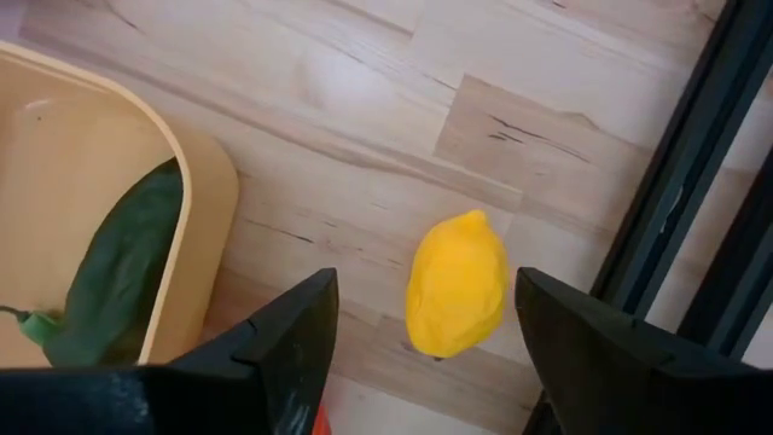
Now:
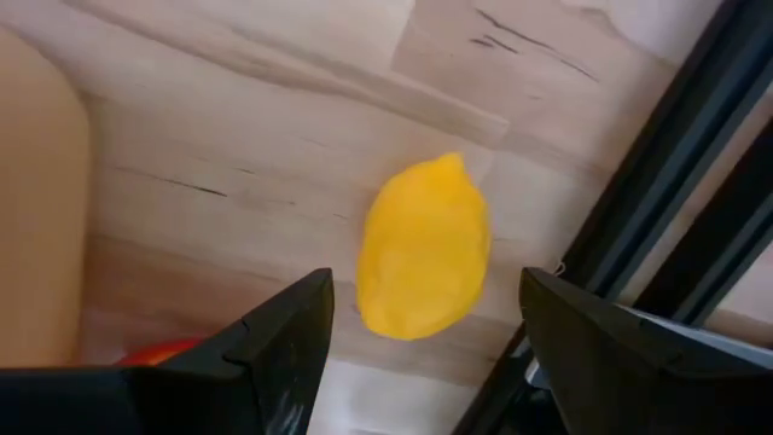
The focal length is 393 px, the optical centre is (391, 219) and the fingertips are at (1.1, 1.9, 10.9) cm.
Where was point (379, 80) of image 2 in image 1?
[426, 162]
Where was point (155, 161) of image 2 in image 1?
[271, 216]
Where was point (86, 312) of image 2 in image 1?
[203, 331]
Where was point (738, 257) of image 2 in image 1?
[749, 306]
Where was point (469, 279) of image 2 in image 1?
[489, 302]
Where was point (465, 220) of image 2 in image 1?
[487, 253]
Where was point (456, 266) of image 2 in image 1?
[482, 289]
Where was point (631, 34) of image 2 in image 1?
[609, 129]
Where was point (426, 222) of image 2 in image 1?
[457, 254]
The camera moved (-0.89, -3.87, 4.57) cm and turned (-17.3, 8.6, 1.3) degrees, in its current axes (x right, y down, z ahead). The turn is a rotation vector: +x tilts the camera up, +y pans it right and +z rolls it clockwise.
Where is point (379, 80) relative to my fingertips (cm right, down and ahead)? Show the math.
Same point in image 1: (426, 162)
Lens distortion: small
With the camera's turn undone = (426, 162) rotated by (17.3, -8.6, -1.3) degrees = (364, 31)
Shift in y = 31 - 80 = -49 px
Pixels from centre = 31 - 219 = -188 px
Depth = (focal length × move down - pixels from centre × move ahead) / shift = (393 × (-3.87) - (-188) × 4.57) / (-49) = (-1520.91 - (-859.16)) / (-49) = -661.75 / (-49) = 13.5 cm
Right of the camera = (x - centre x) × depth / focal length = (379 - 391) × 13.5 / 393 = -0.4 cm
Down from the camera = (y - centre y) × depth / focal length = (80 - 219) × 13.5 / 393 = -4.8 cm
Offset = (right, down, depth) - fingertips = (-0.4, -4.8, 13.5) - (1.1, 1.9, 10.9) = (-1.5, -6.7, 2.6) cm
If I closed now, would that point be between the fingertips? no
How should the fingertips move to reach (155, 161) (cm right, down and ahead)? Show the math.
Same point in image 1: (271, 216)
Lens distortion: small
With the camera's turn undone = (271, 216) rotated by (17.3, -8.6, -1.3) degrees = (193, 93)
Shift in y = 93 - 161 = -68 px
Pixels from centre = 93 - 219 = -126 px
Depth = (focal length × move down - pixels from centre × move ahead) / shift = (393 × (-3.87) - (-126) × 4.57) / (-68) = (-1520.91 - (-575.82)) / (-68) = -945.09 / (-68) = 13.9 cm
Right of the camera ≈ -8.5 cm
Down from the camera ≈ -2.1 cm
Offset = (right, down, depth) - fingertips = (-8.5, -2.1, 13.9) - (1.1, 1.9, 10.9) = (-9.6, -4.0, 3.0) cm
If I closed now, would that point be between the fingertips? no
